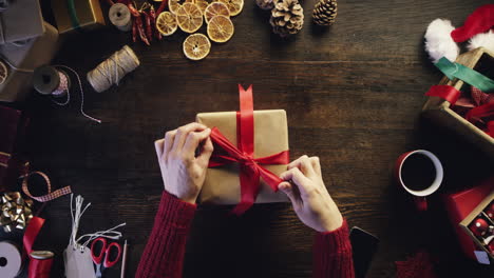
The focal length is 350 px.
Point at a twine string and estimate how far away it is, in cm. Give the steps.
Pixel: (67, 90)
Edge pixels: (56, 65), (97, 122)
Size in the image = sqrt((97 - 56)^2 + (122 - 65)^2) = 70 px
Real size ≈ 12.5 cm
Distance = focal length * real size / size in the image = 350 * 12.5 / 70 = 62.5 cm
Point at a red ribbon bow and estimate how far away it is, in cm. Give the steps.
Pixel: (246, 155)
Edge pixels: (239, 85), (251, 205)
Size in the image = sqrt((251 - 239)^2 + (205 - 85)^2) = 121 px
Real size ≈ 19.4 cm
Distance = focal length * real size / size in the image = 350 * 19.4 / 121 = 56.1 cm
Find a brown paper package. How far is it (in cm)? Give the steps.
Pixel: (263, 147)
Edge pixels: (220, 203), (271, 110)
Size in the image = sqrt((271 - 220)^2 + (203 - 110)^2) = 106 px
Real size ≈ 17.5 cm
Distance = focal length * real size / size in the image = 350 * 17.5 / 106 = 57.8 cm
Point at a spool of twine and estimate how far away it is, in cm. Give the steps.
Pixel: (113, 68)
Edge pixels: (92, 85), (134, 53)
Size in the image = sqrt((134 - 92)^2 + (85 - 53)^2) = 53 px
Real size ≈ 9.6 cm
Distance = focal length * real size / size in the image = 350 * 9.6 / 53 = 63.4 cm
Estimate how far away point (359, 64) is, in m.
0.682
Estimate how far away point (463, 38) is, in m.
0.655
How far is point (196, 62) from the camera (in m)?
0.668
